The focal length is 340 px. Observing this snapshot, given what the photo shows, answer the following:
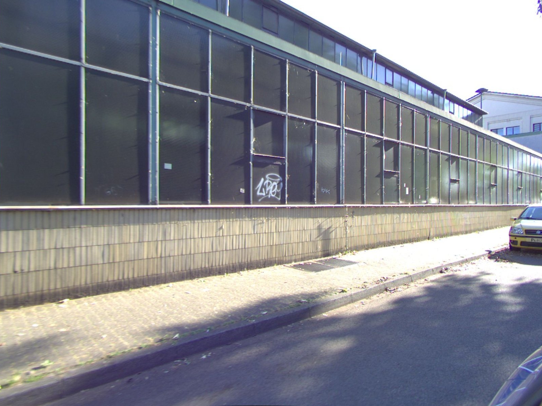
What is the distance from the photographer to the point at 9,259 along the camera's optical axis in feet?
13.2

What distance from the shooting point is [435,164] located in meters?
12.4

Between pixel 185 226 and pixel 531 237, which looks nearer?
pixel 185 226

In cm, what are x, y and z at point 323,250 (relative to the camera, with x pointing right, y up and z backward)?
(123, -109, -801)

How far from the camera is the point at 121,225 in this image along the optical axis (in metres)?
4.91

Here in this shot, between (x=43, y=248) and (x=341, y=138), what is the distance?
6.78 m

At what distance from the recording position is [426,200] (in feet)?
38.9

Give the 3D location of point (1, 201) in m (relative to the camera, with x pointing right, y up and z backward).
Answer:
(-3.32, 0.02, -4.03)

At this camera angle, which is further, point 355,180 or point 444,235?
point 444,235

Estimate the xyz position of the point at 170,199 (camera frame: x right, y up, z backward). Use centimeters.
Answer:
(-167, 6, -553)

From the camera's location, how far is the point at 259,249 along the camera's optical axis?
22.1 feet

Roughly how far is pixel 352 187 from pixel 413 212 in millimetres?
3303

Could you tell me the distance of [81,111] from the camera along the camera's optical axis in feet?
15.1

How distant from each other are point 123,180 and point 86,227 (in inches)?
33.2

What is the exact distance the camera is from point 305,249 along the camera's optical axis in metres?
7.61

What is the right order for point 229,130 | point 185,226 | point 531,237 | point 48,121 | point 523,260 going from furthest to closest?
point 531,237, point 523,260, point 229,130, point 185,226, point 48,121

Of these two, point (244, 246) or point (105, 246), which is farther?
point (244, 246)

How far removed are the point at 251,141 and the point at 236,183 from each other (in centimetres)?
87

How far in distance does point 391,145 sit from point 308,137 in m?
3.74

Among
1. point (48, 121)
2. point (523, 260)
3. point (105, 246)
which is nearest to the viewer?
point (48, 121)

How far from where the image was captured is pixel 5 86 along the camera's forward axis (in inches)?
159

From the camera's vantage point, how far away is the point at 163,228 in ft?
17.6

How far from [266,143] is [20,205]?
4.35 metres
